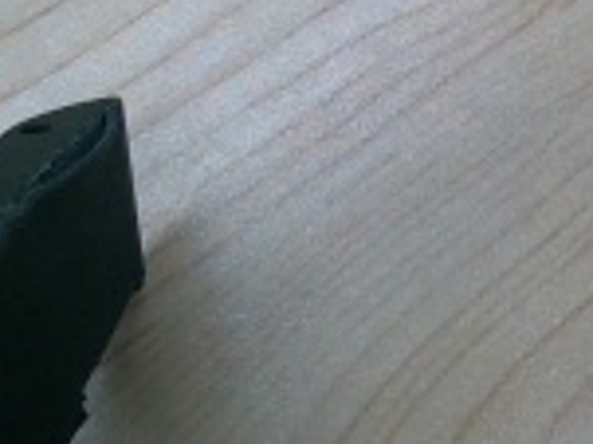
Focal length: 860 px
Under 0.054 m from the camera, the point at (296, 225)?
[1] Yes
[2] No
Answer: 2
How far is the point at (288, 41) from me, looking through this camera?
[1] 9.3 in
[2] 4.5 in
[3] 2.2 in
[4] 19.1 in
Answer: 2
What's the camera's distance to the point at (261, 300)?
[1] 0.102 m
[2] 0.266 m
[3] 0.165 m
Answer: 1
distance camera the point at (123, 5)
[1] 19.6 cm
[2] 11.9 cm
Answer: 2
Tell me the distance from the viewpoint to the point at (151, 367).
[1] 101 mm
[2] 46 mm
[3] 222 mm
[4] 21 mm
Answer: 1
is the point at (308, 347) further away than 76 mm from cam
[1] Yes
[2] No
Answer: 1
